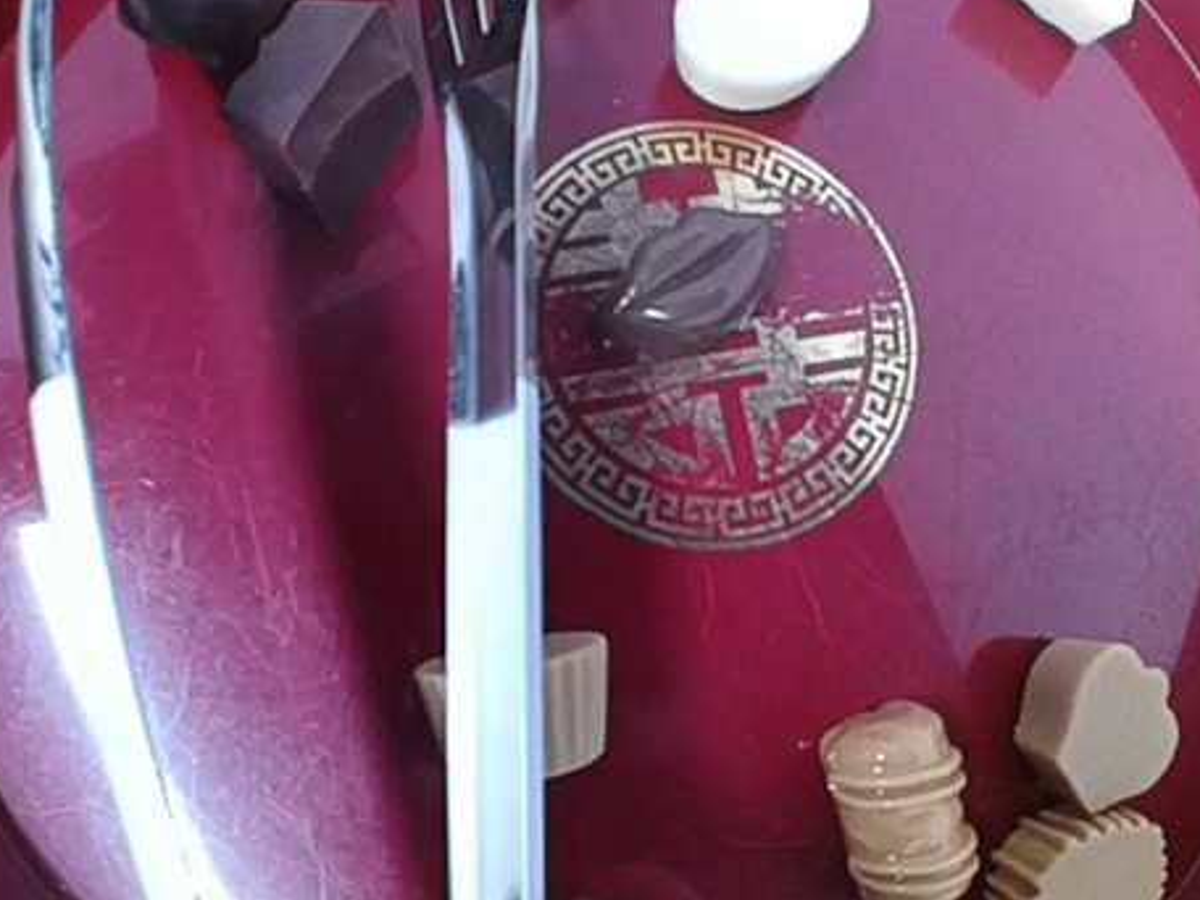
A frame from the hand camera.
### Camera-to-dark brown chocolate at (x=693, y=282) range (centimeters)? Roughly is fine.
12 centimetres

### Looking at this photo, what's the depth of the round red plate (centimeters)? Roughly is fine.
13 centimetres

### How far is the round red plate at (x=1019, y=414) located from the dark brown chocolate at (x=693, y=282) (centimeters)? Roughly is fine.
6 centimetres

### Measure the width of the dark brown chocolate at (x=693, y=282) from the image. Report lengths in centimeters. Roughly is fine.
2 centimetres

